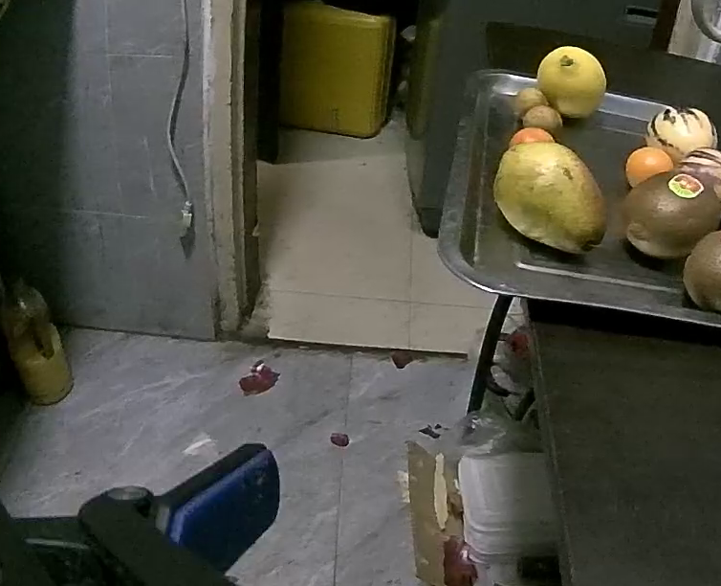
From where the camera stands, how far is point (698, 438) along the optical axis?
0.295 meters

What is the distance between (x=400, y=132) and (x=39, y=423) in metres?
1.348

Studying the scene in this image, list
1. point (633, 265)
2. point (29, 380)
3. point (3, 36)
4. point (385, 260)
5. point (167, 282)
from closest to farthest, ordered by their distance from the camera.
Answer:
point (633, 265), point (3, 36), point (29, 380), point (167, 282), point (385, 260)

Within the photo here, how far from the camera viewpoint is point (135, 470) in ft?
3.758

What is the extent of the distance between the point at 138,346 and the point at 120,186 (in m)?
0.341

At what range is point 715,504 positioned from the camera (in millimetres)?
266

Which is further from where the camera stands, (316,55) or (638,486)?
(316,55)

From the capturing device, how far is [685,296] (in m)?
0.375

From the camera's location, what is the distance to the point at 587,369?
329 millimetres

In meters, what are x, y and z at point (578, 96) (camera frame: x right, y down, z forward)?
(0.165, -0.153, 0.516)

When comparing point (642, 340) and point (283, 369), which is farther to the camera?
point (283, 369)

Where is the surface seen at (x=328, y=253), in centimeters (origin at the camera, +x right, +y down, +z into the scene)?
(-7.4, -9.0, 162.3)

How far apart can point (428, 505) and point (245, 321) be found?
2.383 feet

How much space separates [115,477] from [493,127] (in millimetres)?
912

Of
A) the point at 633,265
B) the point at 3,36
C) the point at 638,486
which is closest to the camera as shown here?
the point at 638,486

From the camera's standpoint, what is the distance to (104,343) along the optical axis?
1.378 m

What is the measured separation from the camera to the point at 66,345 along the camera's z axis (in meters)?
1.368

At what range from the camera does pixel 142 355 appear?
1360 millimetres

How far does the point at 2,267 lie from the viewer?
1298mm

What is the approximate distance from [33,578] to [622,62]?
0.730m

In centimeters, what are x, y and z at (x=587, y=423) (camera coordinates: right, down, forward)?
(9.9, 5.9, 30.0)

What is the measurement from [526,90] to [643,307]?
246 millimetres
